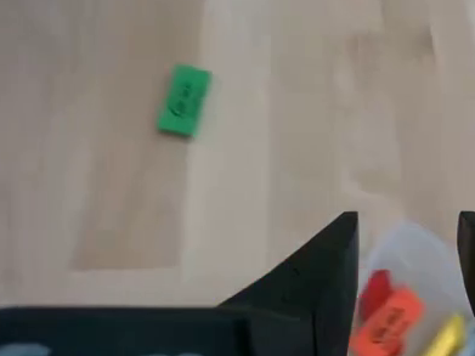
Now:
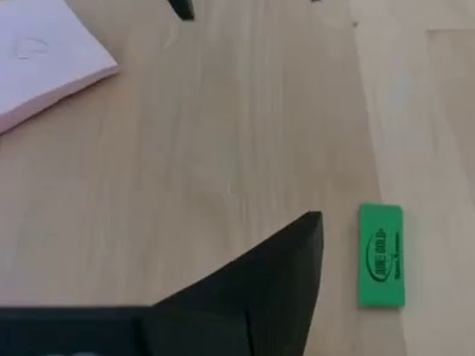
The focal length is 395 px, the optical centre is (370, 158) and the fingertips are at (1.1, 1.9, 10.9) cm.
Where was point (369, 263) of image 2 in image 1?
[172, 103]
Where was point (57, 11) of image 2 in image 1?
out of view
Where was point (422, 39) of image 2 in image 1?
out of view
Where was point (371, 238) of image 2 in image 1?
[178, 87]
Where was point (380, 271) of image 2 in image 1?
[179, 109]
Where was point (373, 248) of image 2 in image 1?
[178, 94]
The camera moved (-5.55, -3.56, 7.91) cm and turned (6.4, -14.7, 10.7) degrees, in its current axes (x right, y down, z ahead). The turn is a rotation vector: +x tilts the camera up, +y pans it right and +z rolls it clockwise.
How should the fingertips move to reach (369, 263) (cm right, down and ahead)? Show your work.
Same point in image 1: (172, 103)
Lens distortion: small
Without the rotation = (172, 103) rotated by (-6.4, 14.7, -10.7) degrees = (285, 176)
Disparity in y = 176 − 263 = -87 px
Pixels from centre = 176 − 158 = 18 px
Depth = (focal length × move down − pixels from centre × move ahead) / disparity = (395 × (-3.56) − 18 × 7.91) / (-87) = (-1406.2 − 142.38) / (-87) = -1548.58 / (-87) = 17.8 cm
Right of the camera = (x − centre x) × depth / focal length = (369 − 370) × 17.8 / 395 = 0.0 cm
Down from the camera = (y − centre y) × depth / focal length = (263 − 158) × 17.8 / 395 = 4.7 cm
Offset = (right, down, depth) − fingertips = (0.0, 4.7, 17.8) − (1.1, 1.9, 10.9) = (-1.1, 2.8, 6.9) cm
Would the fingertips close on that exact spot? no
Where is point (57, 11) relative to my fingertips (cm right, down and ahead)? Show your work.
Same point in image 1: out of view, so can't triangulate
Estimated depth ≈ 22.9 cm
Right of the camera ≈ -18.4 cm
Down from the camera ≈ -8.7 cm
Offset = (right, down, depth) − fingertips = (-18.4, -8.7, 22.9) − (1.1, 1.9, 10.9) = (-19.5, -10.6, 12.0) cm
Would the fingertips close on that exact spot? no
